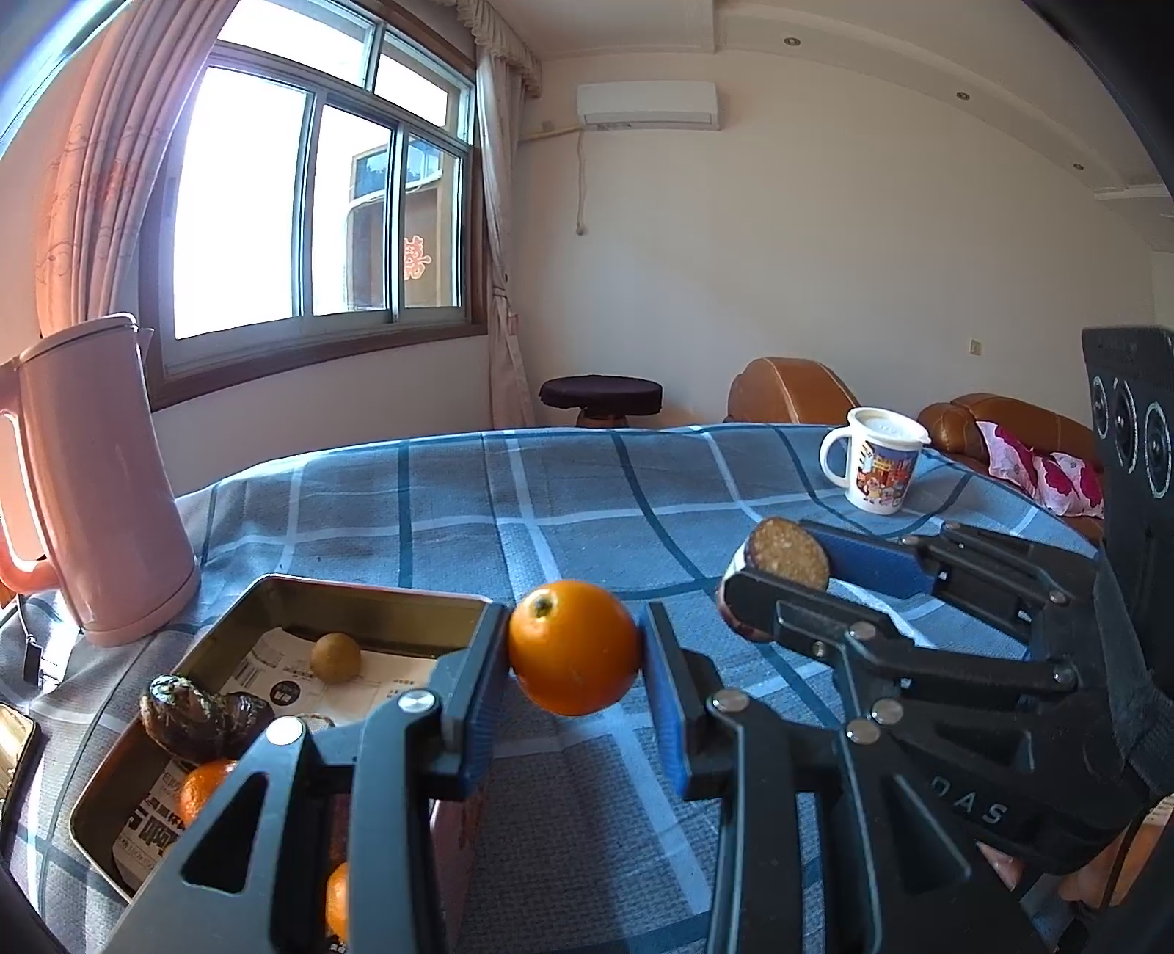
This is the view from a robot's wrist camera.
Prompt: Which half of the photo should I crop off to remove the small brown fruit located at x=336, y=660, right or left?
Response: left

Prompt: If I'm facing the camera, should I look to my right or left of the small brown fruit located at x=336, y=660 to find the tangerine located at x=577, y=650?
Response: left

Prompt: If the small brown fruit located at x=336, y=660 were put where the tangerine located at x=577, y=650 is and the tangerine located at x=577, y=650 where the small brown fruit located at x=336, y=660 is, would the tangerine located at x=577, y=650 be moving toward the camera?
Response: no

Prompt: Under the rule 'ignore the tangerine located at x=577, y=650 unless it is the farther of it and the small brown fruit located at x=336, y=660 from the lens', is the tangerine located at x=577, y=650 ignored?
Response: yes

